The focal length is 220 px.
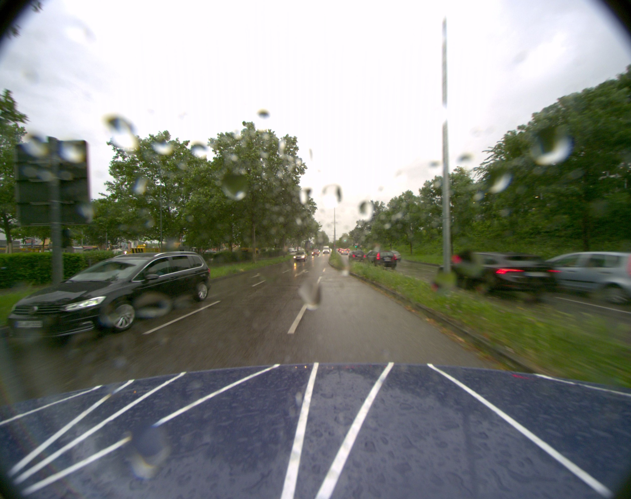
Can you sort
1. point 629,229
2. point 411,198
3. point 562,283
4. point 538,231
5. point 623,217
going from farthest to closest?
1. point 411,198
2. point 538,231
3. point 629,229
4. point 623,217
5. point 562,283

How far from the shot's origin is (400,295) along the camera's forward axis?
22.6 ft

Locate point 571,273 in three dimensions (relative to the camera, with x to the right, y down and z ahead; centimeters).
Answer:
(613, 52, 534)

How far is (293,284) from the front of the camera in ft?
35.9

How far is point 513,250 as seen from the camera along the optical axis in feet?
75.0

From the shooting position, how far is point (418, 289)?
24.1ft

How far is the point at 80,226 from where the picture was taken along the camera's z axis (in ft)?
23.1

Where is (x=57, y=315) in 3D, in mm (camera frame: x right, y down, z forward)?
(-4631, 1133, 3964)

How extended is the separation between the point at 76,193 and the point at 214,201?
1254cm

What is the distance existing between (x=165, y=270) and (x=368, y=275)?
8.49 metres

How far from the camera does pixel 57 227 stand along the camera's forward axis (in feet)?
22.8

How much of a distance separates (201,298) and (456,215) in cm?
2995

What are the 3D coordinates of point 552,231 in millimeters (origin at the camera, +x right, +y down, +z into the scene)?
(23512, -1995, 22070)

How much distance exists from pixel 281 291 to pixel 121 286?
5376 mm

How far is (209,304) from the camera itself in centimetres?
745

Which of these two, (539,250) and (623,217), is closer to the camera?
(623,217)

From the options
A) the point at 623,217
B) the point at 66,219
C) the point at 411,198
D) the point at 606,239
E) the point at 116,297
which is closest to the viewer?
the point at 116,297

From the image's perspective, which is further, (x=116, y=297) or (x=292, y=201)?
(x=292, y=201)

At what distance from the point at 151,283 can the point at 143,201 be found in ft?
68.9

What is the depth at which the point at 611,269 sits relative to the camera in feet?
21.3

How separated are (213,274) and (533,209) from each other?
20797 millimetres

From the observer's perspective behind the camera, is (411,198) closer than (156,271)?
No

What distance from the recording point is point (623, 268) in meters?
6.27
